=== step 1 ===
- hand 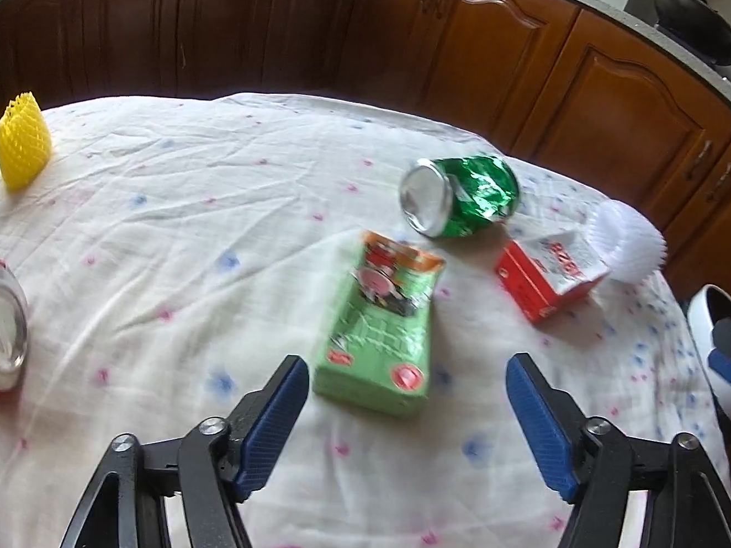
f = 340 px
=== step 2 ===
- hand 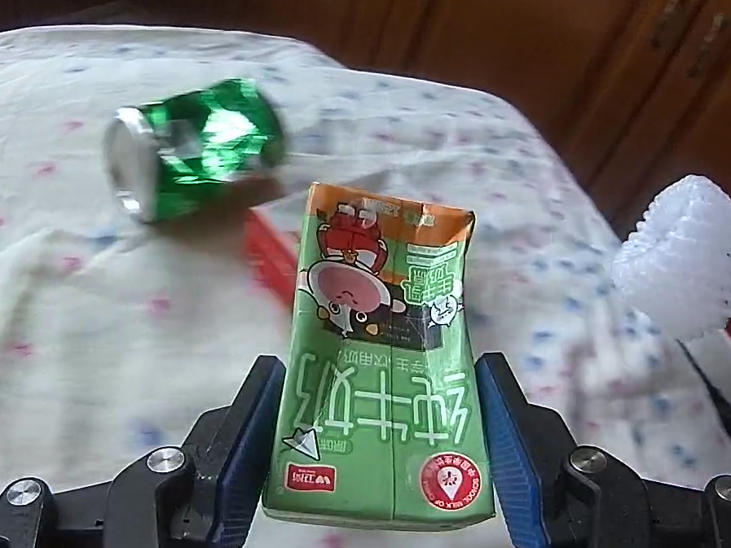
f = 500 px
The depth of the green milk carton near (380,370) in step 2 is eleven centimetres.
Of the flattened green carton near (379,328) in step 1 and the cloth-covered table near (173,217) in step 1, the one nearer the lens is the flattened green carton.
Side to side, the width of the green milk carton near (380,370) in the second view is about four centimetres.
